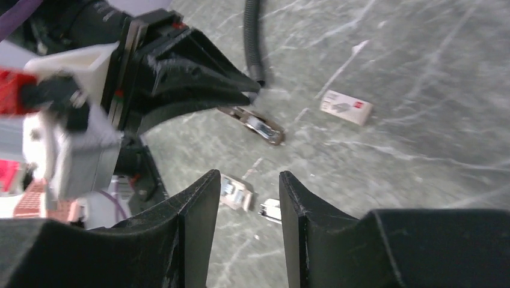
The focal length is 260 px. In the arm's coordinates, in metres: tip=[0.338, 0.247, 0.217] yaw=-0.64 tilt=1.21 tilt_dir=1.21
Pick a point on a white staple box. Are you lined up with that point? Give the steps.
White staple box: pixel (345, 108)
Going straight down, the gripper lands at: (357, 193)
Gap right in the image ~ 0.002 m
Gap up in the image ~ 0.099 m
Image right, in the arm's axes = (cos(yaw), sin(yaw)) = (cos(-0.64), sin(-0.64)) = (0.802, -0.597)
Image up, in the arm's axes = (-sin(yaw), cos(yaw)) = (0.597, 0.802)
Move = gap right * image right + gap up * image up = 0.002 * (0.802, -0.597) + 0.099 * (0.597, 0.802) = (0.061, 0.078) m
New position = tip + move = (0.338, 0.247) + (0.061, 0.078) = (0.399, 0.325) m
Length of the move = sqrt(0.061**2 + 0.078**2) = 0.099 m
Lined up (within 0.02 m)? 0.099 >= 0.02, so no
